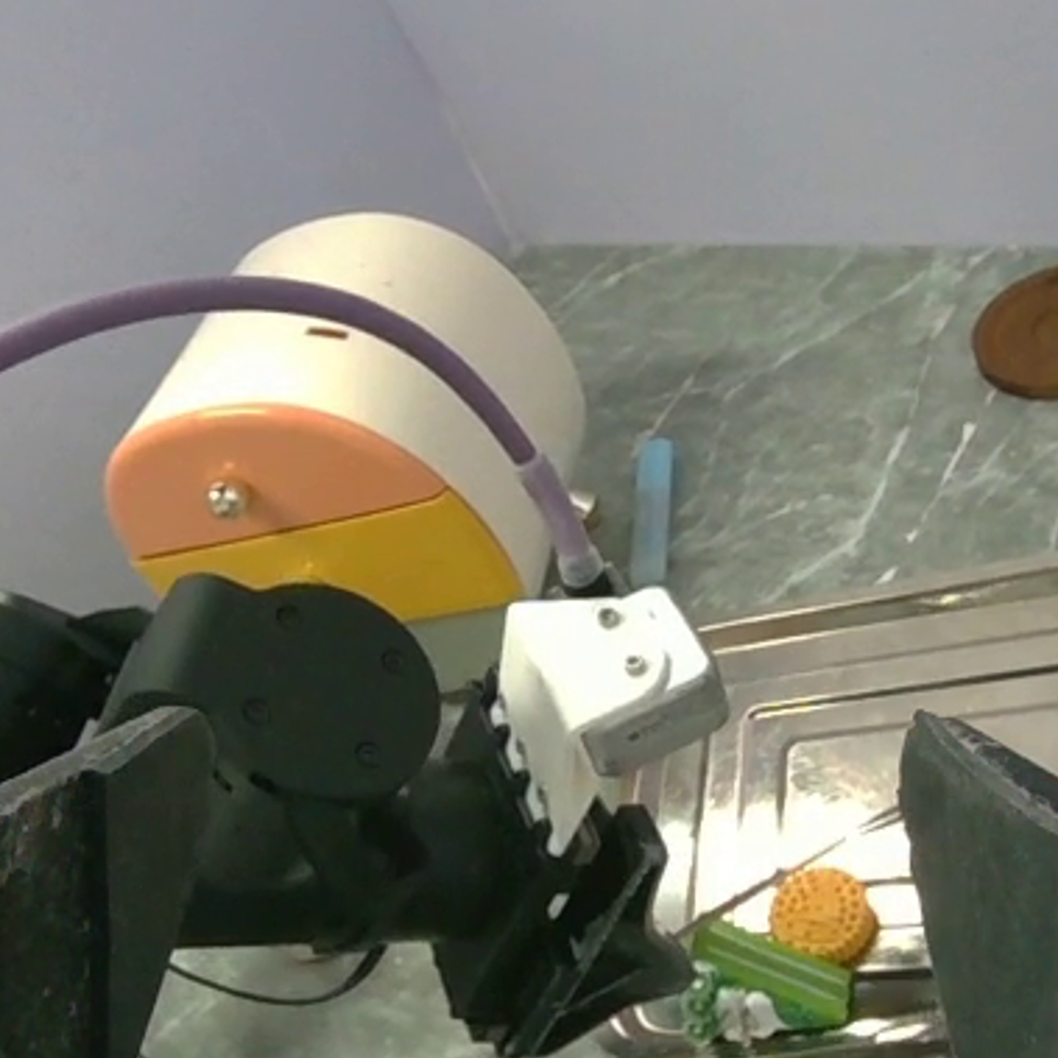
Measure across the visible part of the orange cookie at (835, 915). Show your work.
True size ≈ 5.0 cm
Edges: (775, 896), (878, 930)
Apparent size = √((878 − 775)² + (930 − 896)²) = 108 px
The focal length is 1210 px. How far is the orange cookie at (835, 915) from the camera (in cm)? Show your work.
Depth = focal length × true size ÷ apparent size = 1210 × 5.0 ÷ 108 = 56.0 cm
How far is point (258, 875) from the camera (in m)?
0.31
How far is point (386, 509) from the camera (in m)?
0.62
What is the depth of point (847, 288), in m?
0.85
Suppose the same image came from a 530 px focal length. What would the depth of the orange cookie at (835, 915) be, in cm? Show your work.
Depth = focal length × true size ÷ apparent size = 530 × 5.0 ÷ 108 = 24.5 cm
